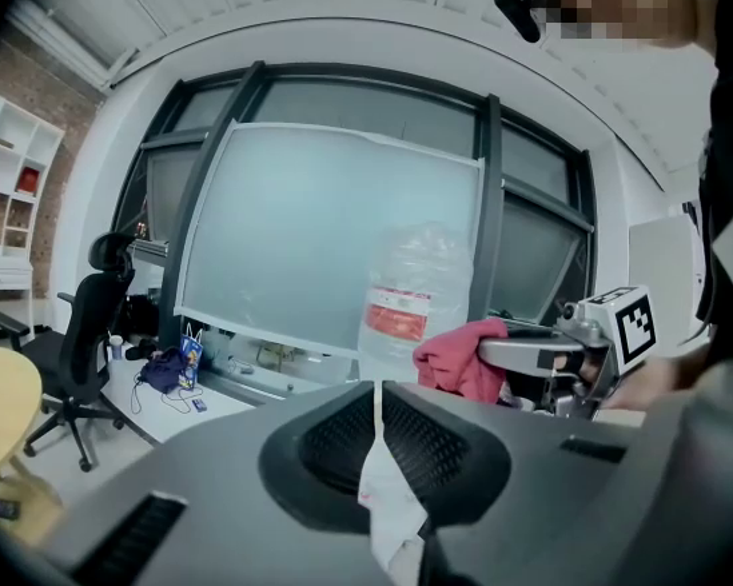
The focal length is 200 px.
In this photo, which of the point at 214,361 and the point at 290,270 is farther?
the point at 214,361

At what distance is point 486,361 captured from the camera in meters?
0.188

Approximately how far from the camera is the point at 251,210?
0.995 m

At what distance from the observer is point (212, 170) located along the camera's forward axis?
3.183 ft

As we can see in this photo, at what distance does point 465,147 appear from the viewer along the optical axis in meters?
1.026

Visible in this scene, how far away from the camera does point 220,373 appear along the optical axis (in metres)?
1.091

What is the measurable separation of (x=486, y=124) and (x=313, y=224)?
123.7 centimetres

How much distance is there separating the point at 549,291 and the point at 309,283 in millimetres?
1649

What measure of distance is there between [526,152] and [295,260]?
68.00 inches

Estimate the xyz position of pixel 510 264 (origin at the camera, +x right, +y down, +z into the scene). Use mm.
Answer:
(901, -171, 1080)

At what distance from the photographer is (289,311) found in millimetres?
1016

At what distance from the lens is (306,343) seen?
1.017m

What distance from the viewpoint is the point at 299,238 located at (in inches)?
39.27

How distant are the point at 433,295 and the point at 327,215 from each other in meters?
0.793

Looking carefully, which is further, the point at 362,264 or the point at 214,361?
the point at 214,361

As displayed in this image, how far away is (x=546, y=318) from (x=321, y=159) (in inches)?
75.09

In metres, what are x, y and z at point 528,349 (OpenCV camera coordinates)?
(0.158, 0.057, 0.162)

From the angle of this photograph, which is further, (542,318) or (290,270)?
(542,318)

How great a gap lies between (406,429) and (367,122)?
146.6 cm

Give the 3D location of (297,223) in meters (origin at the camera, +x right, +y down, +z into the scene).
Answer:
(-0.366, -0.361, 0.994)

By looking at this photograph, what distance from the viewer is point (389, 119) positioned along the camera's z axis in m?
1.017
